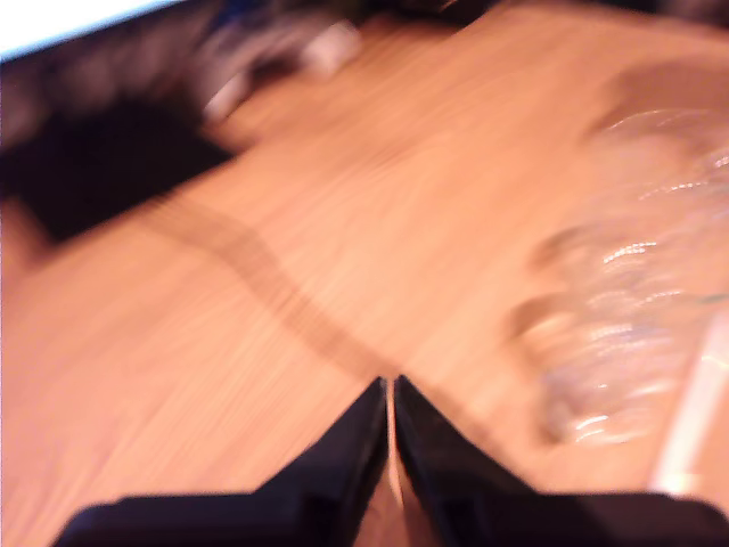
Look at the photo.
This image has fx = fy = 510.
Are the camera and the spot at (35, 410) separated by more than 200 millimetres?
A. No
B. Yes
B
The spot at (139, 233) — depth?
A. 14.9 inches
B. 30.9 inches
A
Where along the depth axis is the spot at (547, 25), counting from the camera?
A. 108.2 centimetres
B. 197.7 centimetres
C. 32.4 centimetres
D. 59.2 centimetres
D
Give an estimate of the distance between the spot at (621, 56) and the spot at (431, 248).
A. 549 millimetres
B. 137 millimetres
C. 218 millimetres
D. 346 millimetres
D
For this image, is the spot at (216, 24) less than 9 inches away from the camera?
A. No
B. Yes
A
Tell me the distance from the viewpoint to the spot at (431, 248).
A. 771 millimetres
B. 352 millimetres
B
